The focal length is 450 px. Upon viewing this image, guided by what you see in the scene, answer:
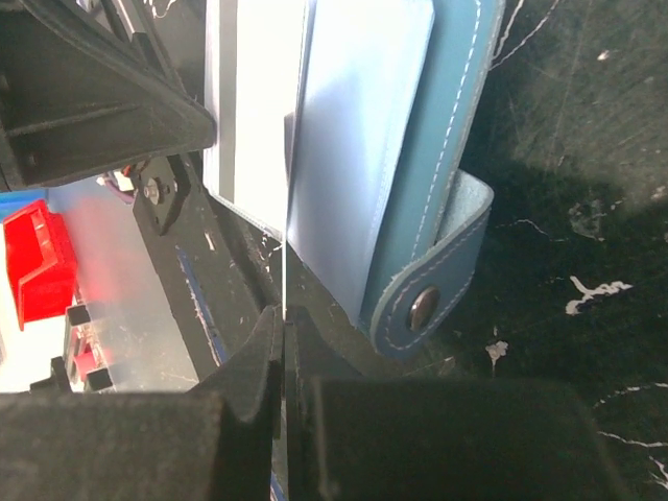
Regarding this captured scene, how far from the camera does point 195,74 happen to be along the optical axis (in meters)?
0.25

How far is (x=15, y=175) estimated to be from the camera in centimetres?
15.4

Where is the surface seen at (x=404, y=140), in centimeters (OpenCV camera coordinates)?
(1.8, -2.8, 11.8)

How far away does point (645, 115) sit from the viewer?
3.97 inches

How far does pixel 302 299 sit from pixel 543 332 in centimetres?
11.1

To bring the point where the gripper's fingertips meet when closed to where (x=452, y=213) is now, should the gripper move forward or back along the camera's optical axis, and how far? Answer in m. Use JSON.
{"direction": "back", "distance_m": 0.027}

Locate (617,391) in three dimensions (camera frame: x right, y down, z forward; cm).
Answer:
(6.9, 3.5, 11.6)

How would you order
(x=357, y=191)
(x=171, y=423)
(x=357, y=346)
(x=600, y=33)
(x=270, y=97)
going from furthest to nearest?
(x=357, y=346)
(x=270, y=97)
(x=357, y=191)
(x=600, y=33)
(x=171, y=423)

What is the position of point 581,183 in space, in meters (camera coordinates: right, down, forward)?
(0.058, -0.016, 0.113)

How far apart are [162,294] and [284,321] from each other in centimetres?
28.0

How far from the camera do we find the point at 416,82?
0.363 ft

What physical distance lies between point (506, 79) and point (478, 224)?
0.04m

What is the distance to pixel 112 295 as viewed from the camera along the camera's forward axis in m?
0.51

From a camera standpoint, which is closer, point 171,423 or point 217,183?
point 171,423

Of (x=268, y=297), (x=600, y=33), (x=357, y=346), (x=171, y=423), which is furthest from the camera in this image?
(x=268, y=297)

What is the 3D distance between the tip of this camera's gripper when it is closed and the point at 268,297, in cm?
9.7

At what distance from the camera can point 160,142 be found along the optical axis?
183 millimetres

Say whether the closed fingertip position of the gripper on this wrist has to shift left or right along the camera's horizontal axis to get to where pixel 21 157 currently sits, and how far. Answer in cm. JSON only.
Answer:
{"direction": "left", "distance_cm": 9.2}

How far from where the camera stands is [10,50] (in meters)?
0.14

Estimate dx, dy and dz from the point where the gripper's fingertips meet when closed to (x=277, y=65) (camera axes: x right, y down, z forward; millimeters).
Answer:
(1, -85, 12)

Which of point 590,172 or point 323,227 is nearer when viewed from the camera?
point 590,172

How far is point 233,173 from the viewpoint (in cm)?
19.7

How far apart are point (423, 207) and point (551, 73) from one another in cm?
4.3

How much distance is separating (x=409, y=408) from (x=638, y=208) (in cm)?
9.7

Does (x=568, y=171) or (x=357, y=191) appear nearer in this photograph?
(x=568, y=171)

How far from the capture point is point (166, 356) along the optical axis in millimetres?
393
